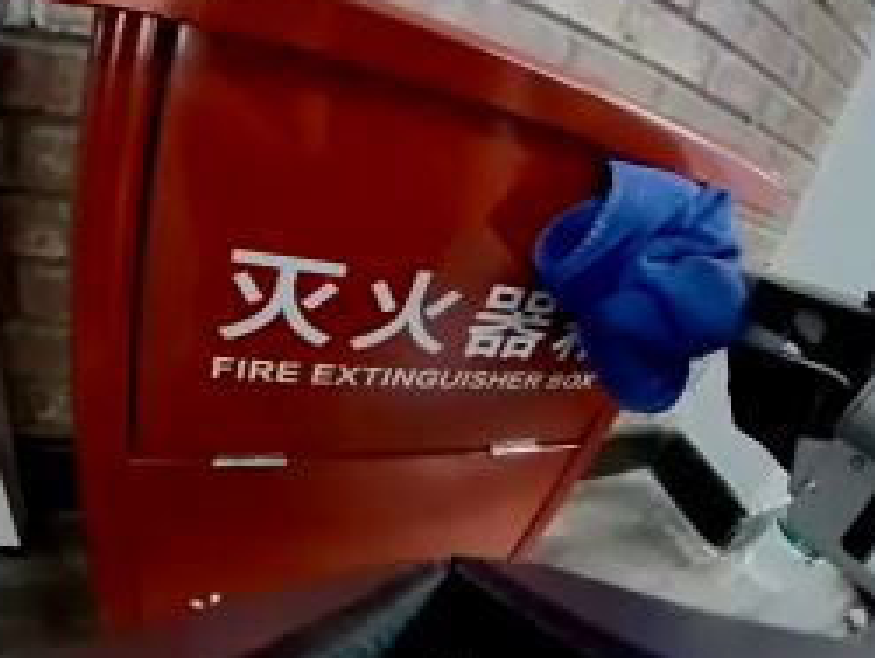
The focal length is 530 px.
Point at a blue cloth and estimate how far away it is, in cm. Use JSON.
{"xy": [642, 264], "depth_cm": 23.2}
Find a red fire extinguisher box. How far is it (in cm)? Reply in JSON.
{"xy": [323, 365], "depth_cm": 23.9}
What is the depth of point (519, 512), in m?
0.38
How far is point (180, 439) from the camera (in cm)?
23.0
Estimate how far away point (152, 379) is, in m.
0.21
